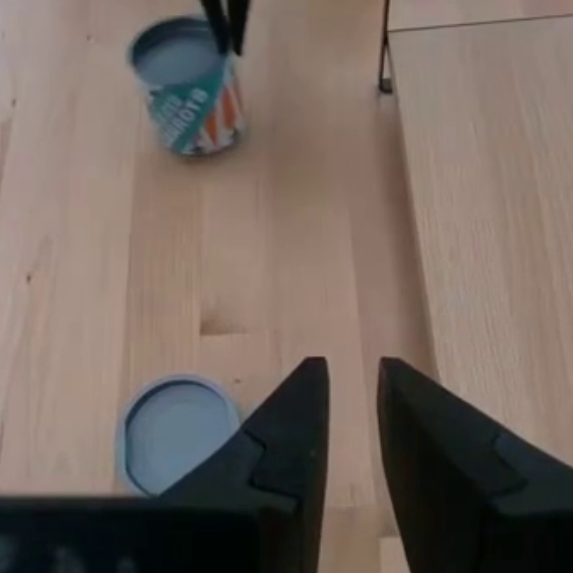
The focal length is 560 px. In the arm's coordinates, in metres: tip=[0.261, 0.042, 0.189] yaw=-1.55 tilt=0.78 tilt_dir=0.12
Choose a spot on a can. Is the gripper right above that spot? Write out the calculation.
Can: pixel (186, 74)
Where the gripper would land: (357, 478)
Offset right in the picture ≈ -0.091 m
Offset up in the picture ≈ 0.217 m
Picture right, in the arm's axes = (cos(yaw), sin(yaw)) = (cos(-1.55), sin(-1.55)) = (0.021, -1.000)
Picture up, in the arm's axes = (-sin(yaw), cos(yaw)) = (1.000, 0.021)
Move = offset right × picture right + offset up × picture up = -0.091 × (0.021, -1.000) + 0.217 × (1.000, 0.021) = (0.215, 0.096) m
Target = tip + move = (0.261, 0.042) + (0.215, 0.096) = (0.476, 0.138) m
Length of the move = √(0.215² + 0.096²) = 0.235 m
Lined up (within 0.02 m)? 0.235 ≥ 0.02, so no
